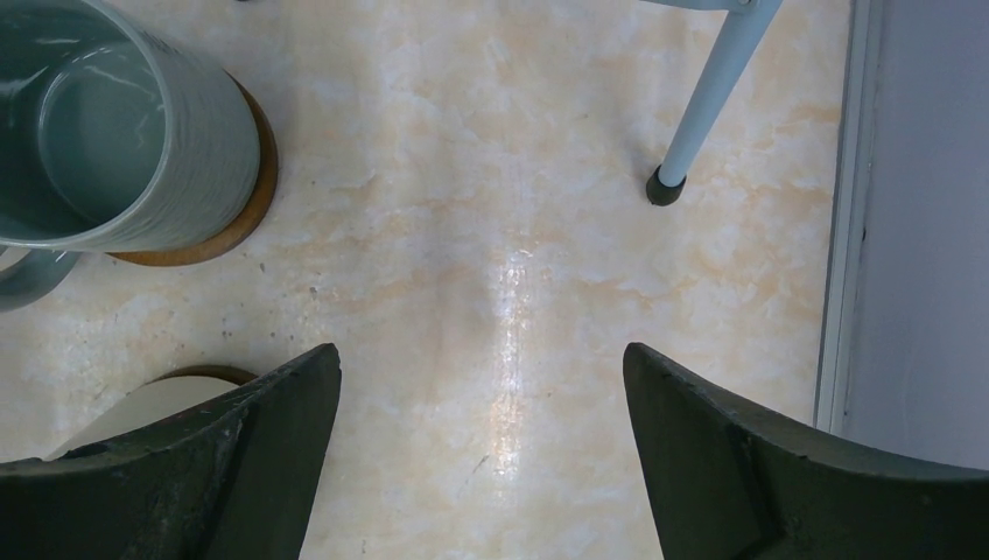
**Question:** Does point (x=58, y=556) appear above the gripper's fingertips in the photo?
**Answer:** No.

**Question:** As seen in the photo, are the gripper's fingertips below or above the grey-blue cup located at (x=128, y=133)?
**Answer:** In the photo, the gripper's fingertips are below the grey-blue cup located at (x=128, y=133).

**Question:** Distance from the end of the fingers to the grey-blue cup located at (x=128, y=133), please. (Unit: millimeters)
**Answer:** Estimated at 222 mm.

